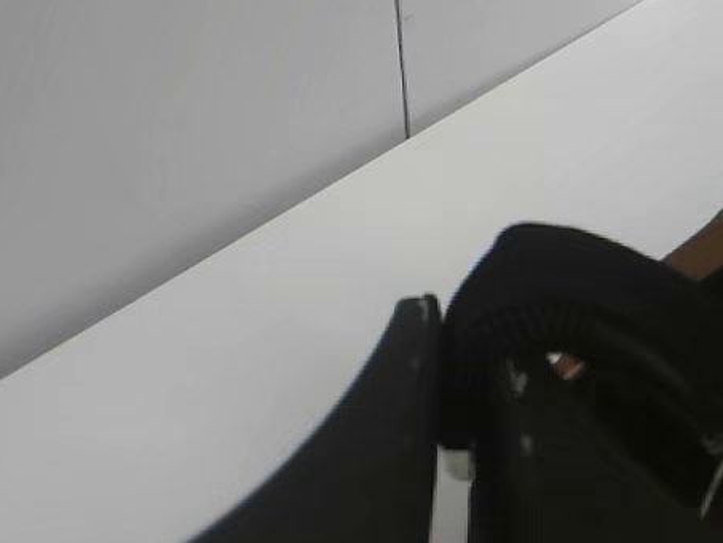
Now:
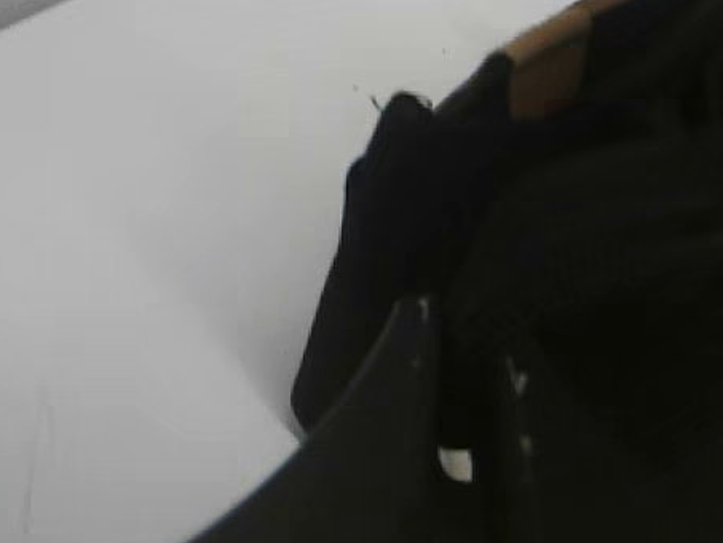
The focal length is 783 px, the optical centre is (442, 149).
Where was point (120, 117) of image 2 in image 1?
[224, 392]
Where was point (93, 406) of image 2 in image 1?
out of view
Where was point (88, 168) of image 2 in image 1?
[193, 449]
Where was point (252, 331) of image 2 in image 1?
out of view
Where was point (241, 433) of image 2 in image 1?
out of view
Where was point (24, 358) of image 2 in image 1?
out of view
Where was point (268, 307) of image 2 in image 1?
out of view
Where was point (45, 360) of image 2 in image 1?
out of view
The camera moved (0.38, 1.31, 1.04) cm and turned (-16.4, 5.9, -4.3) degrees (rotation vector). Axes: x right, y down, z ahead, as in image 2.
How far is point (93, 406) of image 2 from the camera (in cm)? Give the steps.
Match in image 1: out of view, so can't triangulate
Depth by eye ≈ 30.6 cm
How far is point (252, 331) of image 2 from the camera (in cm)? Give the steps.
Match in image 1: out of view, so can't triangulate
Depth by eye ≈ 33.4 cm
